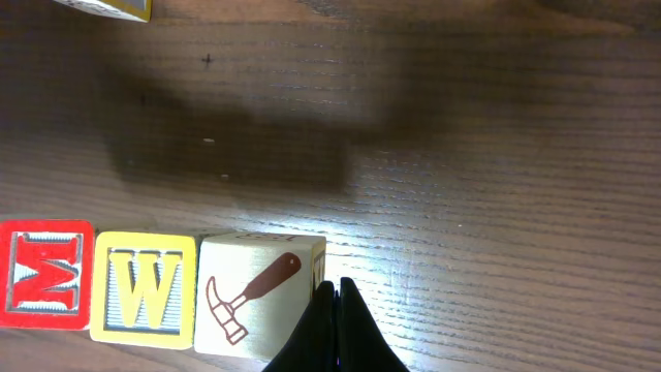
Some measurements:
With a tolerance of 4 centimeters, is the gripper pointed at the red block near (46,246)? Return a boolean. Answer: false
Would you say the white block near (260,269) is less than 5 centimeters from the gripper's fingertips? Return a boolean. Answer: true
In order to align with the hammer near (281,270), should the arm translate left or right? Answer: left
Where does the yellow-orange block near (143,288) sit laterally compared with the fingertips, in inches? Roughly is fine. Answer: 2 inches to the left
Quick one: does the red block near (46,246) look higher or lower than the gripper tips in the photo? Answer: higher
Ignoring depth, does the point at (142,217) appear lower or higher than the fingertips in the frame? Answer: higher
